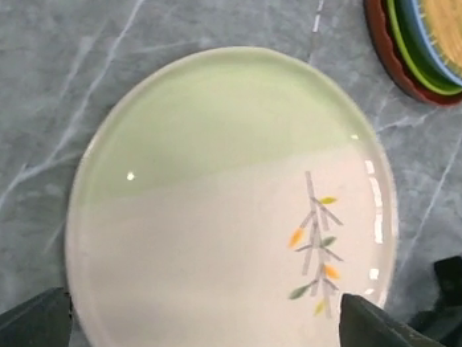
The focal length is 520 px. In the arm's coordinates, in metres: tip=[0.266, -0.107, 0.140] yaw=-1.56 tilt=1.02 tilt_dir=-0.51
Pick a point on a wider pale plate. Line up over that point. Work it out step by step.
Wider pale plate: pixel (232, 205)
Where the gripper would land: (45, 266)
Offset right in the picture: about 0.108 m
Offset up in the picture: about 0.031 m
Picture right, in the arm's axes = (cos(yaw), sin(yaw)) = (cos(-1.56), sin(-1.56)) = (0.011, -1.000)
Picture up, in the arm's axes = (-sin(yaw), cos(yaw)) = (1.000, 0.011)
Move = offset right * picture right + offset up * picture up = 0.108 * (0.011, -1.000) + 0.031 * (1.000, 0.011) = (0.032, -0.108) m
Target = tip + move = (0.266, -0.107) + (0.032, -0.108) = (0.298, -0.215) m
Length of the move = sqrt(0.032^2 + (-0.108)^2) = 0.113 m
Lined up before the move (within 0.02 m)? 0.113 >= 0.02, so no
